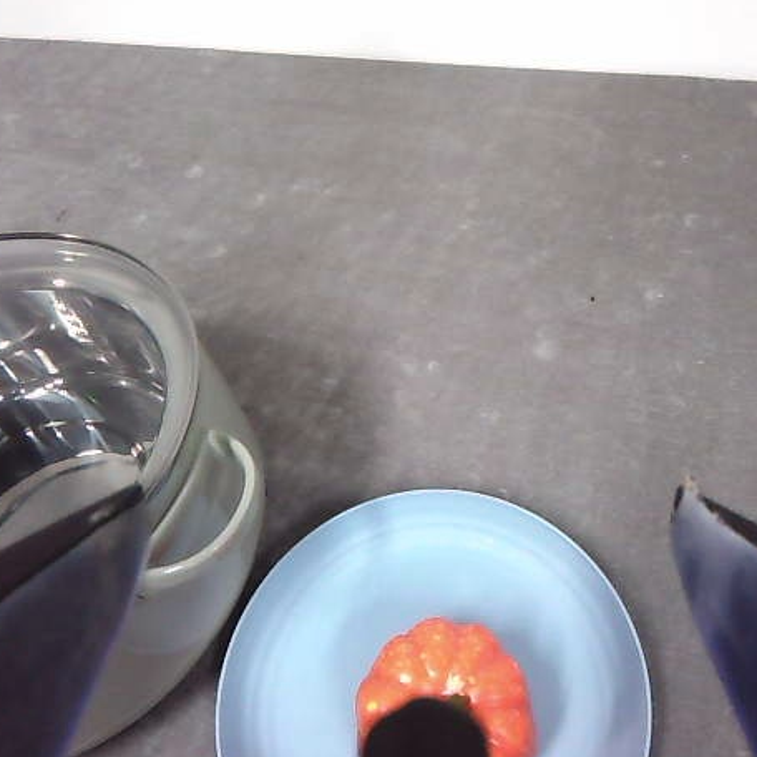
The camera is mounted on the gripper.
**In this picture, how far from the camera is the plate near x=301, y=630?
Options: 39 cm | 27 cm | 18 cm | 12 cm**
39 cm

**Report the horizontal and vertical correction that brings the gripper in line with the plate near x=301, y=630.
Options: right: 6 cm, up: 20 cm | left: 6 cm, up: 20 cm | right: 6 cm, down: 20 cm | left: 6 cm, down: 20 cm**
left: 6 cm, down: 20 cm

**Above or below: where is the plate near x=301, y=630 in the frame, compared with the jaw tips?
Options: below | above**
below

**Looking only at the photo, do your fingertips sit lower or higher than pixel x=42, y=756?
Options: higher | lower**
higher

